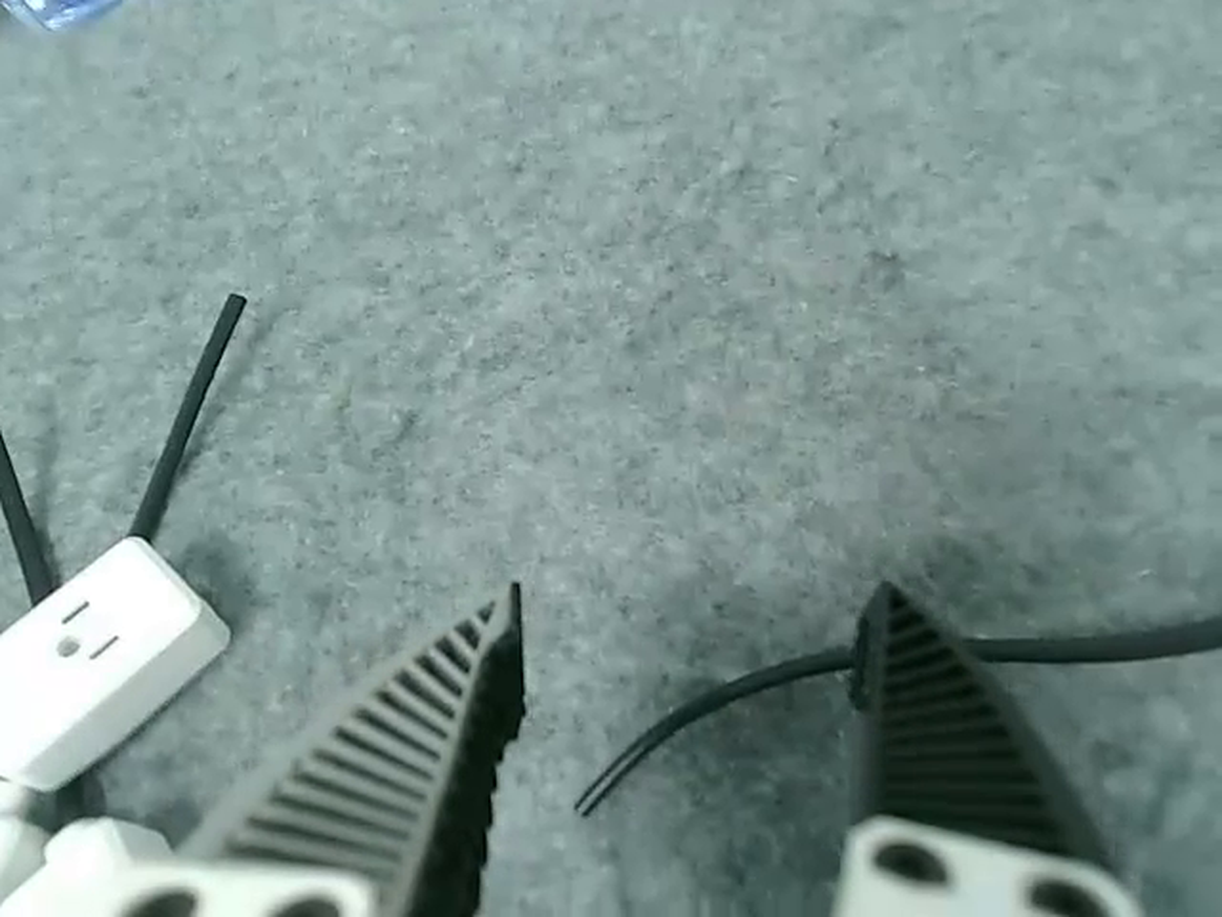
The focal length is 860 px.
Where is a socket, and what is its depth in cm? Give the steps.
Pixel: (94, 654)
Edge pixels: (36, 606), (136, 729)
Size in the image = √((136 − 36)² + (729 − 606)²) = 159 px
True size ≈ 3.4 cm
Depth = focal length × true size / size in the image = 860 × 3.4 / 159 = 18.4 cm
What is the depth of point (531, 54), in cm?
28.5
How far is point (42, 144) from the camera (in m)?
0.314
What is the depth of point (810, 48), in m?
0.260
